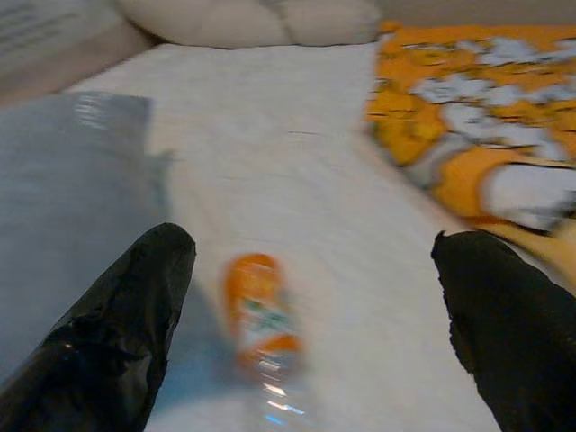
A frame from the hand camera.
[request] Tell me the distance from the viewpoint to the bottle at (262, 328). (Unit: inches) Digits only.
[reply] 11.1
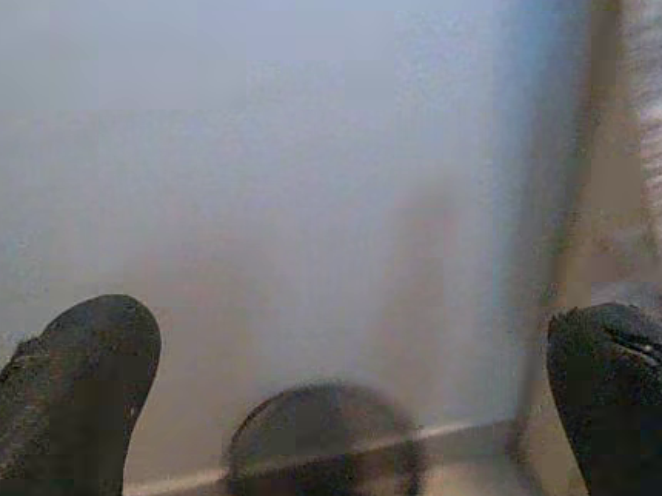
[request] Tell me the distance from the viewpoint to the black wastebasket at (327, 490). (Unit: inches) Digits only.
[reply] 36.7
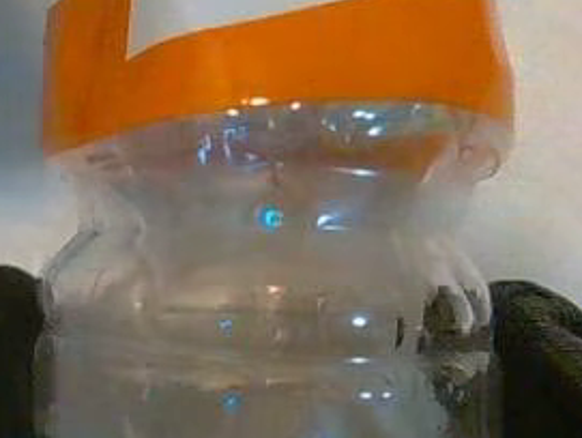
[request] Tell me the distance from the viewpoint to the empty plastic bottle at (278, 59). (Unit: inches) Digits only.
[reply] 2.9
